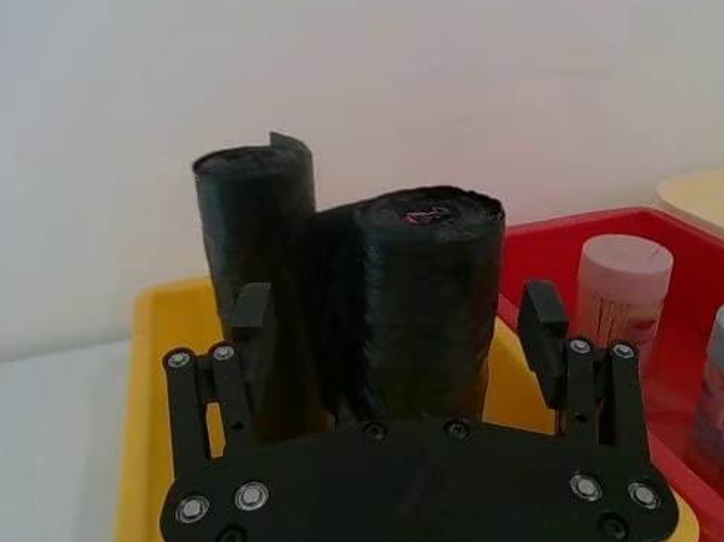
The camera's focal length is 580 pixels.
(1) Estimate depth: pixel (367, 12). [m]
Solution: 0.366 m
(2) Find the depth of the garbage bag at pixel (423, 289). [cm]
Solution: 16.6 cm
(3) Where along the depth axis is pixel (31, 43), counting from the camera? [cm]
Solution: 32.5 cm
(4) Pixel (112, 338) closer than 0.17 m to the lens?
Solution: no
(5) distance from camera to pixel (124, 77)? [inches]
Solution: 13.6 in
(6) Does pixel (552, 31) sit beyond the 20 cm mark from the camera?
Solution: yes
